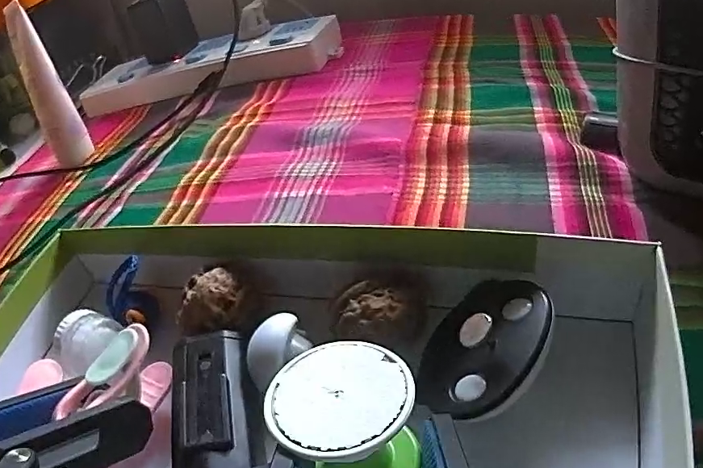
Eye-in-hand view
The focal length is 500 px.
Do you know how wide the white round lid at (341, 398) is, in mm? 34 mm.
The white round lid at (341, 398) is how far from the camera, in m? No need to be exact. 0.11 m.
